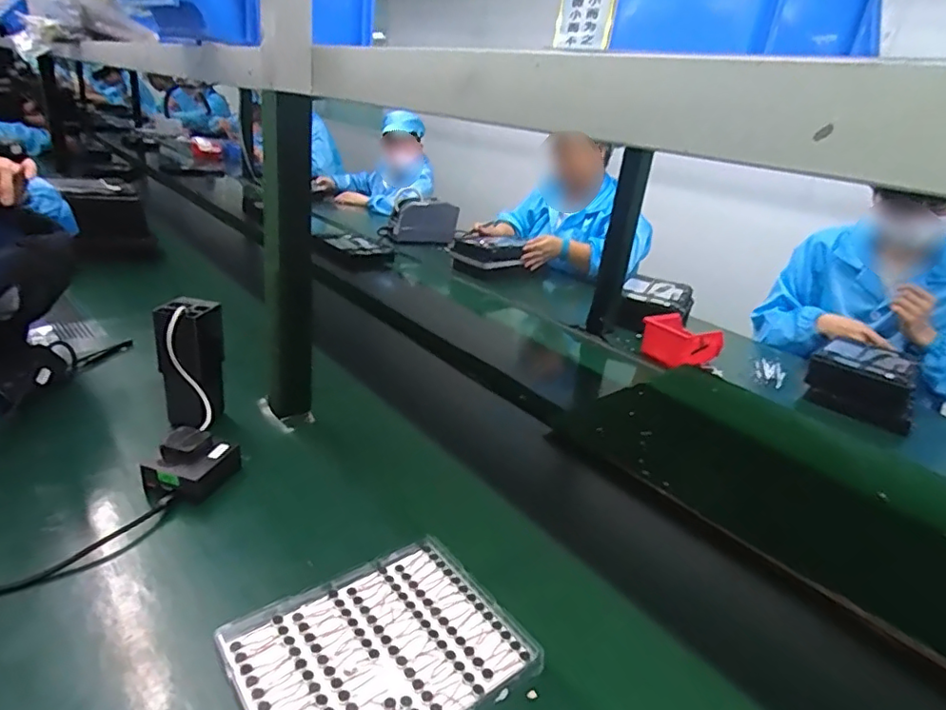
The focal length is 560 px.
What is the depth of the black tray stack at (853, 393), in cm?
103.8
